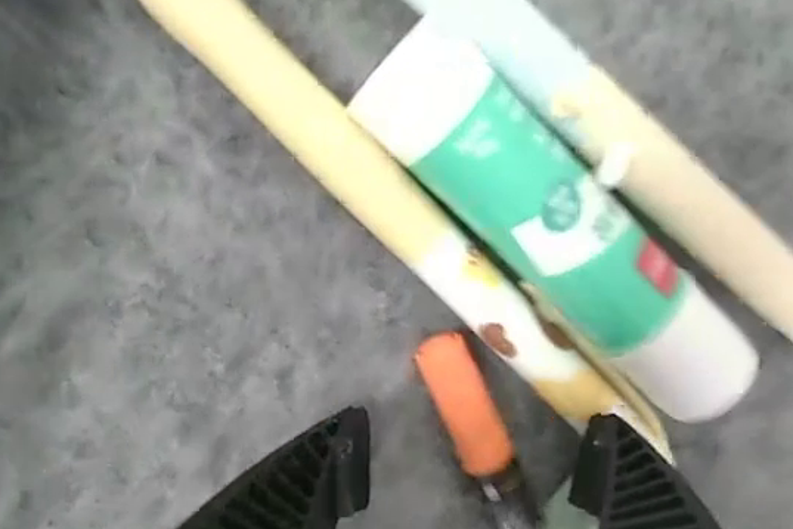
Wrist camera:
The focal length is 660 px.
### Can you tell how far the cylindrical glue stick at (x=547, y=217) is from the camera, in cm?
approx. 10.6 cm

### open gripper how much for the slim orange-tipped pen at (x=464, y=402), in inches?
approx. 0.4 in

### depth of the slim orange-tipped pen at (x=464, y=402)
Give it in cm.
approx. 12.2 cm

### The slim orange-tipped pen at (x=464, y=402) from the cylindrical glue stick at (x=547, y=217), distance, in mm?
approx. 37 mm

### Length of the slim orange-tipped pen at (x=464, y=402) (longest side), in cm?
approx. 2.9 cm

